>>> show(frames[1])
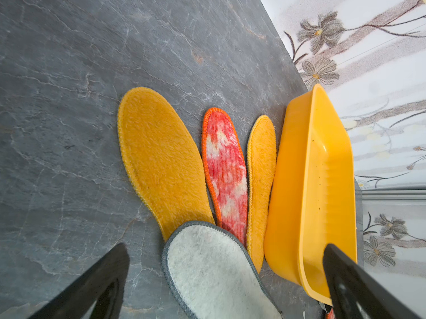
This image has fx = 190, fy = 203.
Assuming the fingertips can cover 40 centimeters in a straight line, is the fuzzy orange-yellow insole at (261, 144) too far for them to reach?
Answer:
No
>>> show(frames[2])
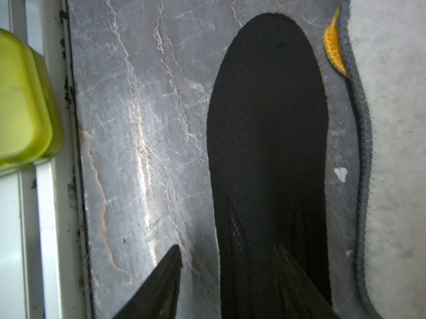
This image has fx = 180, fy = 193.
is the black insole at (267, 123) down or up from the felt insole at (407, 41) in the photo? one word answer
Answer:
Down
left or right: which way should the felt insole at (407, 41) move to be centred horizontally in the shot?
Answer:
Left
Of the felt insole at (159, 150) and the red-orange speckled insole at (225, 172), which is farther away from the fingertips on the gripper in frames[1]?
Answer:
The red-orange speckled insole
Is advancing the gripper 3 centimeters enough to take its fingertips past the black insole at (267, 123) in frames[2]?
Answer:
No
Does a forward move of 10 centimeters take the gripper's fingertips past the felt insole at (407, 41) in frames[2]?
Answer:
Yes
